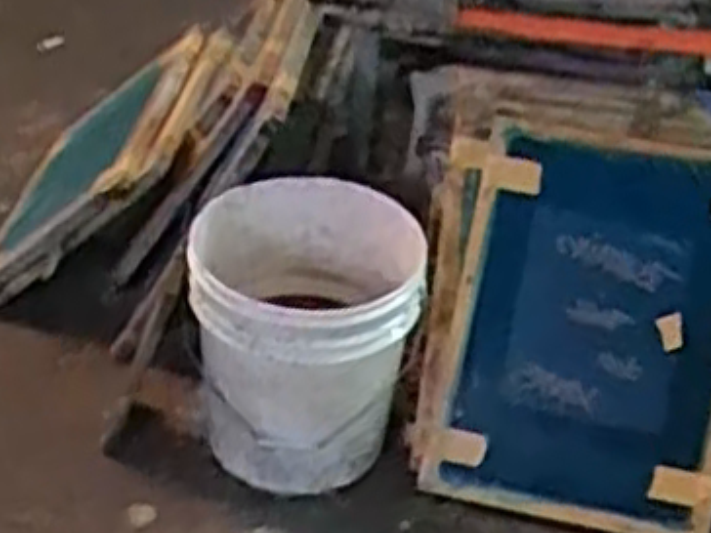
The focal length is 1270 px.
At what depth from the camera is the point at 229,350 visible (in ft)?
5.710

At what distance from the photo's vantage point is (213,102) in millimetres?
2173

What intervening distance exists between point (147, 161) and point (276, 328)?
450mm

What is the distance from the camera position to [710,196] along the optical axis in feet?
6.107

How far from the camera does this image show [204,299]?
5.594 feet

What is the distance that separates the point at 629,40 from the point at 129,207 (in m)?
0.893

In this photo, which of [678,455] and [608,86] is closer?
[678,455]

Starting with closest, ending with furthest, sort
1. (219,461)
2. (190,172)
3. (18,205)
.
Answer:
1. (219,461)
2. (190,172)
3. (18,205)

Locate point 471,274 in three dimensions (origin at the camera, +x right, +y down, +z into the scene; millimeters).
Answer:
(180, 12, 1962)

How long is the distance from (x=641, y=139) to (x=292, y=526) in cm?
77.7

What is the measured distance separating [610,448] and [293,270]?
57.0 centimetres

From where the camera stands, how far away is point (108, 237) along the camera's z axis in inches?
84.82

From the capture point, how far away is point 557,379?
6.201ft

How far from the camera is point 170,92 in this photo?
235.9 centimetres

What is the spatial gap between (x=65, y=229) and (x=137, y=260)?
20.6 centimetres

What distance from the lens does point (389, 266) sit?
209.5cm

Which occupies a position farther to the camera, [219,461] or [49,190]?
[49,190]

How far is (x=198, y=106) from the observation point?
2.215m

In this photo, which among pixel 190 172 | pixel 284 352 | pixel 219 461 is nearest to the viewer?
pixel 284 352

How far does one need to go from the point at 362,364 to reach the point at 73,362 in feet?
1.657

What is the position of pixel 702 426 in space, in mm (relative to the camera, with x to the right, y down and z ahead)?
(507, 234, 1863)

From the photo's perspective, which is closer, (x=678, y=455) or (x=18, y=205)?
(x=678, y=455)

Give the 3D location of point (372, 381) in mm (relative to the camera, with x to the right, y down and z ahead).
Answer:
(23, 163, 1803)
